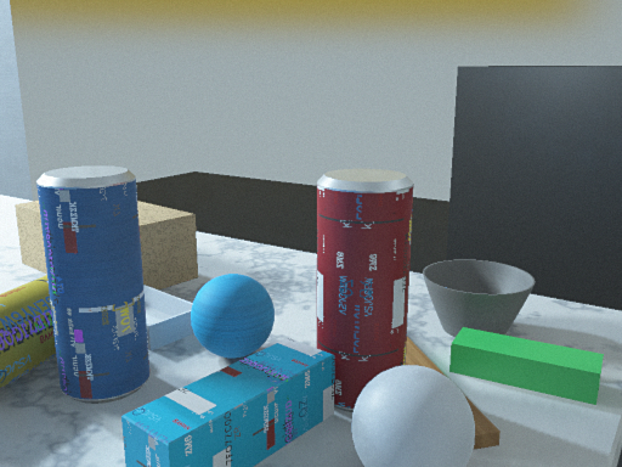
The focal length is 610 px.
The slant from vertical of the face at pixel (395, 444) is 14°.
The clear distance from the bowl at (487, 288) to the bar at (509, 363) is 15 millimeters.
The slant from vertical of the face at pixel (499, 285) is 21°.
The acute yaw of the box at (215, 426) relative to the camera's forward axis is 41°.
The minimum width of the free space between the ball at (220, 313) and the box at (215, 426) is 40 millimeters.
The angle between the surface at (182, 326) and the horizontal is 90°.
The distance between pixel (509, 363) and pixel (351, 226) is 144 millimeters.
